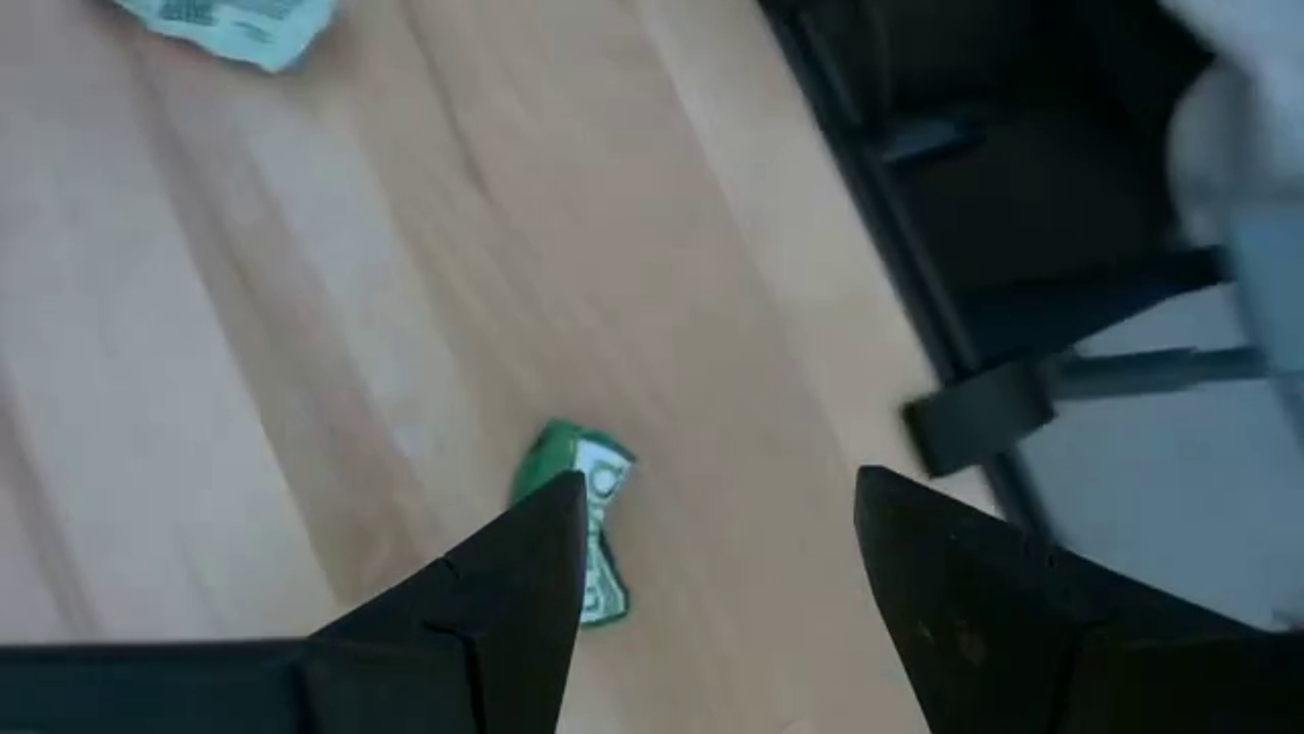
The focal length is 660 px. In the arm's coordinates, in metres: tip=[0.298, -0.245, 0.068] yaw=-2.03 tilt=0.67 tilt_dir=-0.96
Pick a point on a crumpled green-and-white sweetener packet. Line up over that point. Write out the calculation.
Crumpled green-and-white sweetener packet: at (602, 476)
Spot straight below the gripper: (609, 504)
Error right in the picture ≈ -0.004 m
Error up in the picture ≈ 0.007 m
Picture right, in the arm's axes = (cos(yaw), sin(yaw)) = (cos(-2.03), sin(-2.03)) = (-0.443, -0.896)
Picture up, in the arm's axes = (-sin(yaw), cos(yaw)) = (0.896, -0.443)
Move = error right · picture right + error up · picture up = -0.004 · (-0.443, -0.896) + 0.007 · (0.896, -0.443) = (0.008, 0.000) m
New position = tip + move = (0.298, -0.245) + (0.008, 0.000) = (0.306, -0.245) m
Distance to move = √(0.008² + 0.000²) = 0.008 m
Already lined up (within 0.02 m)? 0.008 < 0.02, so yes
